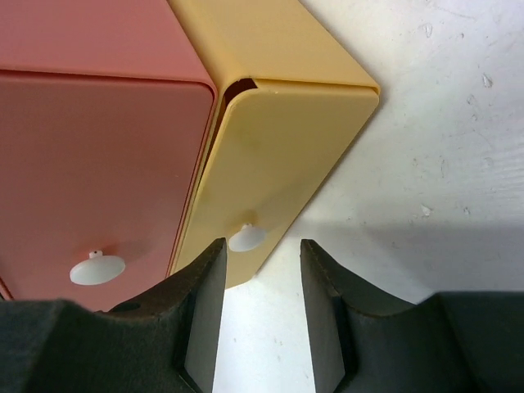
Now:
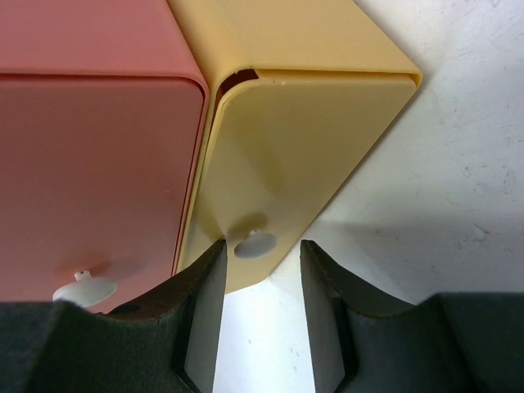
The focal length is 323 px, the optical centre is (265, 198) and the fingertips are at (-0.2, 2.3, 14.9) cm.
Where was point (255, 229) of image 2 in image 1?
[247, 223]
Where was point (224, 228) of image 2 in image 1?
[221, 222]
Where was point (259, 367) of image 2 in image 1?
[244, 363]
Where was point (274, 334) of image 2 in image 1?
[260, 327]
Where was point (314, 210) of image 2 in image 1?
[297, 205]
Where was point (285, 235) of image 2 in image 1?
[273, 230]
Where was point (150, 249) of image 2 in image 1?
[156, 232]
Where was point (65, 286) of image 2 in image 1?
[80, 263]
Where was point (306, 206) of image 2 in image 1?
[292, 203]
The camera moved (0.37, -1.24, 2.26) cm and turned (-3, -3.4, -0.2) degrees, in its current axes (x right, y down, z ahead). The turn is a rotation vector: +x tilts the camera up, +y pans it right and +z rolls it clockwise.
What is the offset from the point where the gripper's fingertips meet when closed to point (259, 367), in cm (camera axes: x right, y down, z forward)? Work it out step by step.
Same point in image 1: (244, 363)
Lens distortion: small
With the camera's turn undone = (244, 363) rotated by (3, 3.4, 0.2) degrees = (263, 342)
Shift in y = 342 - 367 = -25 px
Pixels from centre = 342 - 198 = 144 px
Depth = (focal length · move down - pixels from centre · move ahead) / shift = (323 · (-1.24) - 144 · 2.26) / (-25) = (-400.52 - 325.44) / (-25) = -725.96 / (-25) = 29.0 cm
Right of the camera = (x - centre x) · depth / focal length = (259 - 265) · 29.0 / 323 = -0.5 cm
Down from the camera = (y - centre y) · depth / focal length = (367 - 198) · 29.0 / 323 = 15.2 cm
From the fingertips = (right, down, depth) - fingertips = (-0.5, 15.2, 29.0) - (-0.2, 2.3, 14.9) = (-0.3, 12.9, 14.1) cm
If I closed now, would that point be between the fingertips? no
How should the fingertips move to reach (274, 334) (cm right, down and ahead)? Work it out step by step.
Same point in image 1: (260, 327)
Lens distortion: small
With the camera's turn undone = (260, 327) rotated by (3, 3.4, 0.2) degrees = (279, 308)
Shift in y = 308 - 334 = -26 px
Pixels from centre = 308 - 198 = 110 px
Depth = (focal length · move down - pixels from centre · move ahead) / shift = (323 · (-1.24) - 110 · 2.26) / (-26) = (-400.52 - 248.6) / (-26) = -649.12 / (-26) = 25.0 cm
Right of the camera = (x - centre x) · depth / focal length = (274 - 265) · 25.0 / 323 = 0.7 cm
Down from the camera = (y - centre y) · depth / focal length = (334 - 198) · 25.0 / 323 = 10.5 cm
From the fingertips = (right, down, depth) - fingertips = (0.7, 10.5, 25.0) - (-0.2, 2.3, 14.9) = (0.9, 8.2, 10.1) cm
If I closed now, would that point be between the fingertips? no
